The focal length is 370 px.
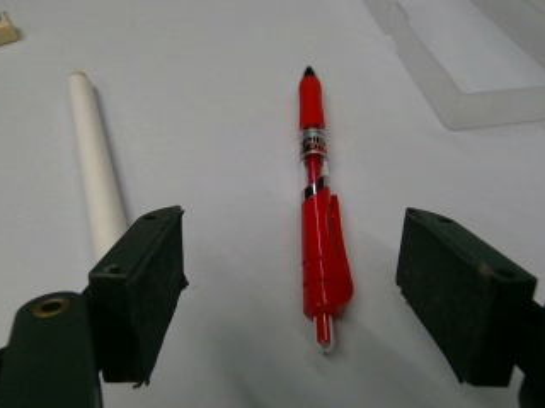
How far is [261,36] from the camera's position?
235mm

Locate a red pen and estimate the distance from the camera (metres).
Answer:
[317, 204], 0.136 metres

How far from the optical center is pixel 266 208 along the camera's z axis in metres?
0.147

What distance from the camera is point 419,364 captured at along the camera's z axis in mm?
108

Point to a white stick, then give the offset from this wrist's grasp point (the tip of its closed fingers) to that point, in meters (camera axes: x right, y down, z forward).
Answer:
(97, 160), offset (-0.080, -0.026, 0.046)

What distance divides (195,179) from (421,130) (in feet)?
0.346

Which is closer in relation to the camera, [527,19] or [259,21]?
[527,19]

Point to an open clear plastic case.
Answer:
[491, 58]

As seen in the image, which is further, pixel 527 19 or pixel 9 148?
pixel 527 19

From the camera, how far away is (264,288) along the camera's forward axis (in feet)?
0.411

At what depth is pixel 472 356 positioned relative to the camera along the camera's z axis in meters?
0.070

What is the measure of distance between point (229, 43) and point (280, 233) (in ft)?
0.490

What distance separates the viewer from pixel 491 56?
0.688ft

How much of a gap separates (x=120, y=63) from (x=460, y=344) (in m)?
0.229

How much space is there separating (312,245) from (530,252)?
75mm

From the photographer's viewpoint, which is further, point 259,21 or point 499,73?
point 259,21

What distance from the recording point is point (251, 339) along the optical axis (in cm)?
11.5

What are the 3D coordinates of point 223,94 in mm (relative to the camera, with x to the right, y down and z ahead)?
(-26, -59, 198)

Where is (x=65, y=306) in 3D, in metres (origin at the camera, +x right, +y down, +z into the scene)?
(-0.035, 0.018, 0.061)

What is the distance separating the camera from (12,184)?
162 mm
